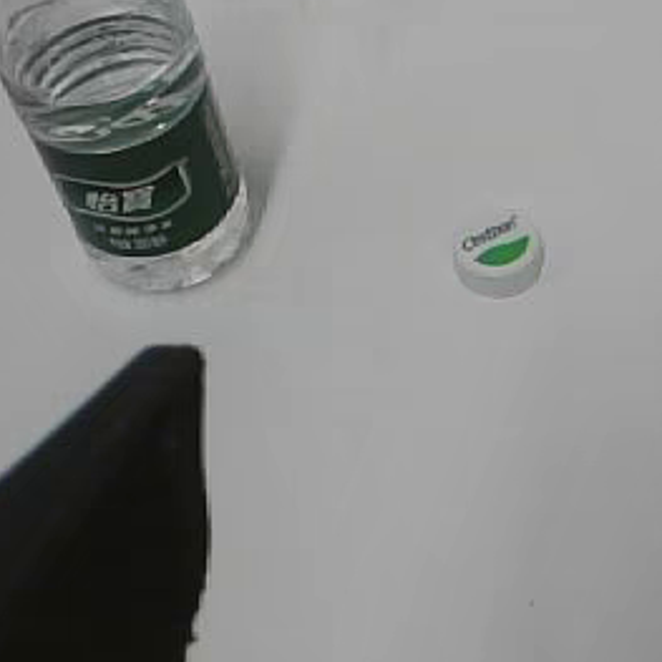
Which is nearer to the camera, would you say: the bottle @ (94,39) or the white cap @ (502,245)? bottle
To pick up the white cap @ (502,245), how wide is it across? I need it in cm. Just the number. 3.0
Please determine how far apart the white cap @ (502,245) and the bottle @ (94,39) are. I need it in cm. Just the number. 14.8
